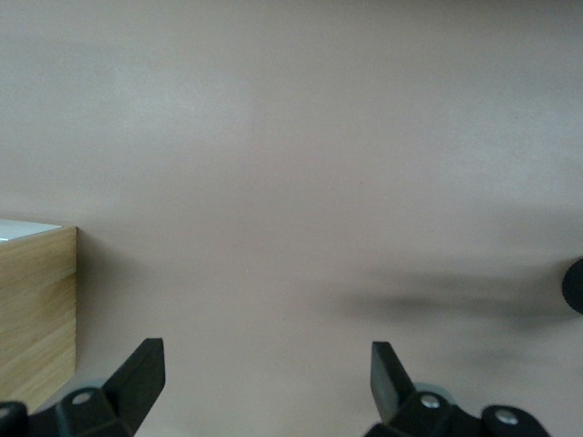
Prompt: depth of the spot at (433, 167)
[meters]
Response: 0.503 m

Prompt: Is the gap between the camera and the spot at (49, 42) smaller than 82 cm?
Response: yes

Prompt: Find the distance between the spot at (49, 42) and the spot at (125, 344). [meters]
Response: 0.472 m

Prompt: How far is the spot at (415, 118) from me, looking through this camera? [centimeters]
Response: 49.4 cm

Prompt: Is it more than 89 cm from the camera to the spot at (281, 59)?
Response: no

